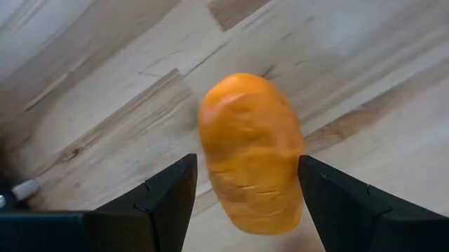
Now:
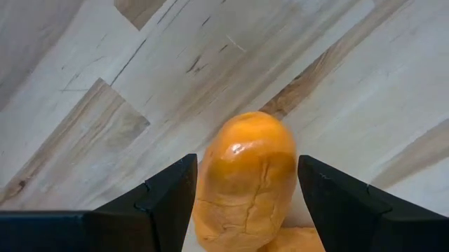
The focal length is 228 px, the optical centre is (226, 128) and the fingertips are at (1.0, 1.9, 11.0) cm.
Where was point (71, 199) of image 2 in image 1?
[116, 176]
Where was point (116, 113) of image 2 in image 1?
[181, 104]
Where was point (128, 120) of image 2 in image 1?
[189, 113]
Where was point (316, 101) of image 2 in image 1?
[379, 132]
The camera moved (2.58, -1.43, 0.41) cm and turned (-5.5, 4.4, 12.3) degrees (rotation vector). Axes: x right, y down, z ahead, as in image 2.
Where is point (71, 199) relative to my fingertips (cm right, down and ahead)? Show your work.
Match in image 1: (116, 176)
Lens distortion: small
Corrected for the turn = (116, 176) rotated by (5.5, -4.4, -12.3) degrees = (107, 180)
Disparity in x = 107 − 71 = 36 px
Pixels from centre = 107 − 226 = -119 px
Depth = (focal length × move right − pixels from centre × move ahead) ÷ disparity = (228 × 2.58 − (-119) × 0.41) ÷ 36 = (588.24 − (-48.79)) ÷ 36 = 637.03 ÷ 36 = 17.7 cm
Right of the camera = (x − centre x) × depth ÷ focal length = (71 − 226) × 17.7 ÷ 228 = -12.0 cm
Down from the camera = (y − centre y) × depth ÷ focal length = (199 − 128) × 17.7 ÷ 228 = 5.5 cm
From the fingertips = (right, down, depth) − fingertips = (-12.0, 5.5, 17.7) − (1.0, 1.9, 11.0) = (-13.0, 3.6, 6.7) cm
Would closing now pinch that exact spot? no
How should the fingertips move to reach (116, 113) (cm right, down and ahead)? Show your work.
Match in image 1: (181, 104)
Lens distortion: small
Corrected for the turn = (181, 104) rotated by (5.5, -4.4, -12.3) degrees = (155, 94)
Disparity in x = 155 − 116 = 39 px
Pixels from centre = 155 − 226 = -71 px
Depth = (focal length × move right − pixels from centre × move ahead) ÷ disparity = (228 × 2.58 − (-71) × 0.41) ÷ 39 = (588.24 − (-29.11)) ÷ 39 = 617.35 ÷ 39 = 15.8 cm
Right of the camera = (x − centre x) × depth ÷ focal length = (116 − 226) × 15.8 ÷ 228 = -7.6 cm
Down from the camera = (y − centre y) × depth ÷ focal length = (113 − 128) × 15.8 ÷ 228 = -1.0 cm
From the fingertips = (right, down, depth) − fingertips = (-7.6, -1.0, 15.8) − (1.0, 1.9, 11.0) = (-8.6, -2.9, 4.8) cm
Would closing now pinch that exact spot? no
